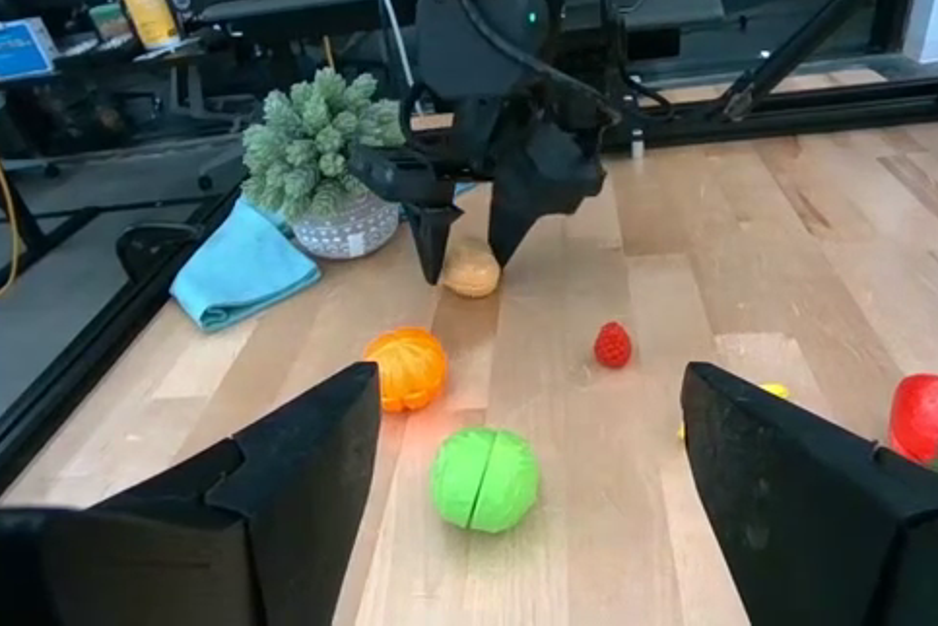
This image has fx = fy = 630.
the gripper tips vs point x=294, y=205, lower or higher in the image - Lower
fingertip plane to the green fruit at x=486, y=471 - 0.14 meters
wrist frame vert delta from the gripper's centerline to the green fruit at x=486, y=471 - Down: 0.12 meters
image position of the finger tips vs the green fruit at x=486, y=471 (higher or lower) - Higher
